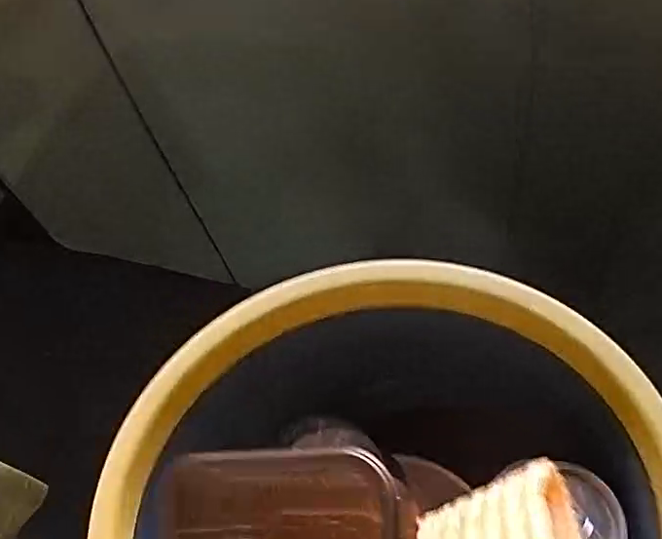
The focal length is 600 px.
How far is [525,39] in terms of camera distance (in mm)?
383

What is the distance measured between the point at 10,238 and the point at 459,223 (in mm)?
991

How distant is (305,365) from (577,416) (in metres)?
0.12

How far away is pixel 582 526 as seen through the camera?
0.653ft

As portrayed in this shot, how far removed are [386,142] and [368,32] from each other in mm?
126

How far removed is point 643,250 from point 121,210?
2.268 feet

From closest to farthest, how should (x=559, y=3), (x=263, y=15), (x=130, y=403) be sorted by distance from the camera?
1. (x=559, y=3)
2. (x=263, y=15)
3. (x=130, y=403)

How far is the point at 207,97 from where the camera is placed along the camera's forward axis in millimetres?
568

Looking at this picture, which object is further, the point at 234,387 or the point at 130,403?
the point at 130,403

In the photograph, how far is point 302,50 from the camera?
474 mm

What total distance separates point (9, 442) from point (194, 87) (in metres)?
0.75

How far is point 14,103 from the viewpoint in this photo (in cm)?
67.9

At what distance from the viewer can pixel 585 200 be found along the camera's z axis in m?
0.49

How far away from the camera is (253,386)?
25.0cm

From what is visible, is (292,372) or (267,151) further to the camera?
(267,151)

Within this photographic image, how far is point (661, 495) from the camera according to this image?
178 mm

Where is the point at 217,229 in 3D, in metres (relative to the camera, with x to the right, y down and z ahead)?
(-0.153, -0.058, 0.806)

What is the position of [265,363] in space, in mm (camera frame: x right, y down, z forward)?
(-28, 39, 248)

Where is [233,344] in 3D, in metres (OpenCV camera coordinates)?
(-0.039, 0.029, 0.237)

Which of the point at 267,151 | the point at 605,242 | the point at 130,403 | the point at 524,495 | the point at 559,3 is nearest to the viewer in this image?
the point at 524,495

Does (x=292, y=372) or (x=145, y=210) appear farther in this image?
(x=145, y=210)

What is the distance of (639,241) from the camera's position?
1.649ft

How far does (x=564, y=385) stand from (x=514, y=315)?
35 millimetres
